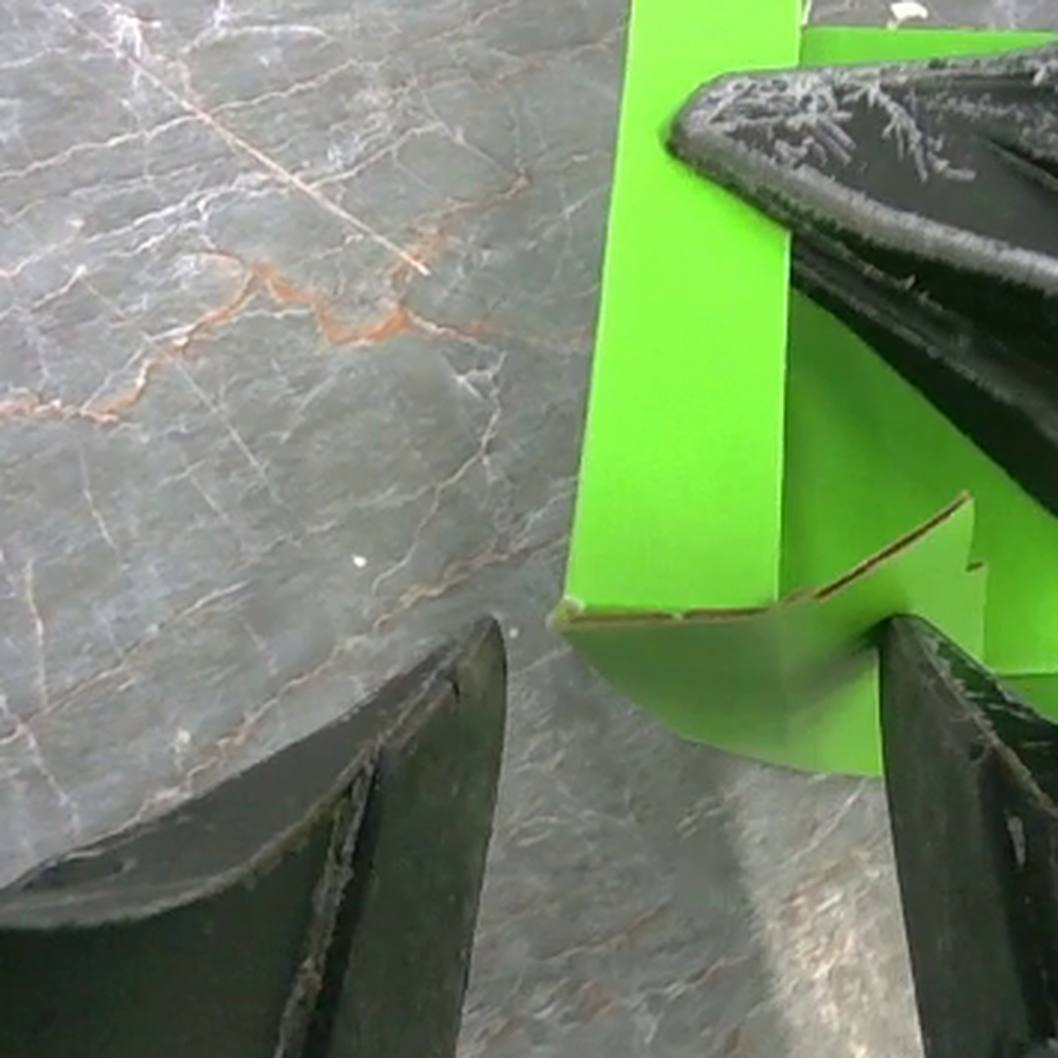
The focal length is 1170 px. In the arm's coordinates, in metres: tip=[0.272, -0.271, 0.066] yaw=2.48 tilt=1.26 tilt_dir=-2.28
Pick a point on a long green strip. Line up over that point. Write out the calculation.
Long green strip: at (678, 508)
Going straight down, the gripper lands at: (688, 656)
Error right in the image: about -0.003 m
Error up in the image: about 0.013 m
Image right, in the arm's axes = (cos(yaw), sin(yaw)) = (cos(2.48), sin(2.48)) = (-0.789, 0.614)
Image up, in the arm's axes = (-sin(yaw), cos(yaw)) = (-0.614, -0.789)
Move = error right * image right + error up * image up = -0.003 * (-0.789, 0.614) + 0.013 * (-0.614, -0.789) = (-0.006, -0.012) m
New position = tip + move = (0.272, -0.271) + (-0.006, -0.012) = (0.266, -0.283) m
Length of the move = sqrt((-0.006)^2 + (-0.012)^2) = 0.013 m
Already lined up (within 0.02 m)? 0.013 < 0.02, so yes
